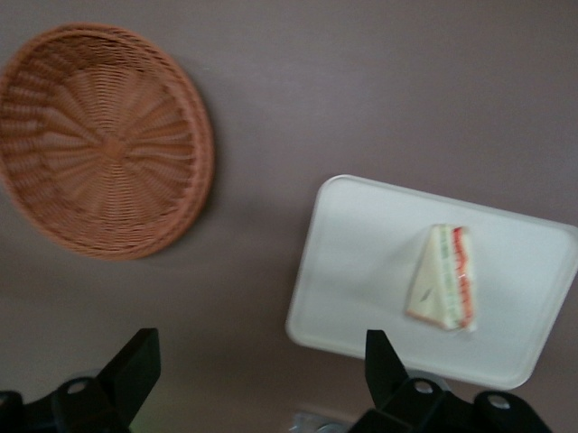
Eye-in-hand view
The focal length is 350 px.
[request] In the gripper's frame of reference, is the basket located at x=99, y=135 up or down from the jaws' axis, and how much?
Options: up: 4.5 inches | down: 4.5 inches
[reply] up: 4.5 inches
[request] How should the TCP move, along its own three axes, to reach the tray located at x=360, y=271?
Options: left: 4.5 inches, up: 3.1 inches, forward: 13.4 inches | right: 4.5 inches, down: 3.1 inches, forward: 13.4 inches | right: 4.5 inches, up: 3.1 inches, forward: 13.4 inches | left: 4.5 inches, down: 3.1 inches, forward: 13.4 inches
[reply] right: 4.5 inches, down: 3.1 inches, forward: 13.4 inches
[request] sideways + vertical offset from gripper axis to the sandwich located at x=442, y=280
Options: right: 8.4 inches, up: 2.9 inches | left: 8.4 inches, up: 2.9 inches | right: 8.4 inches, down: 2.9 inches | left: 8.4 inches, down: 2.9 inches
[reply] right: 8.4 inches, down: 2.9 inches
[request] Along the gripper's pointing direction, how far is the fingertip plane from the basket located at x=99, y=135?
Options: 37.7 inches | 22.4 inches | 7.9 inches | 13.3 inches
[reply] 13.3 inches
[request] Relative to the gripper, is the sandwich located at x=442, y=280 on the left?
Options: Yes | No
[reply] No
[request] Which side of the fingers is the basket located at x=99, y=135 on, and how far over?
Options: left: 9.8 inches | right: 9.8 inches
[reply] left: 9.8 inches
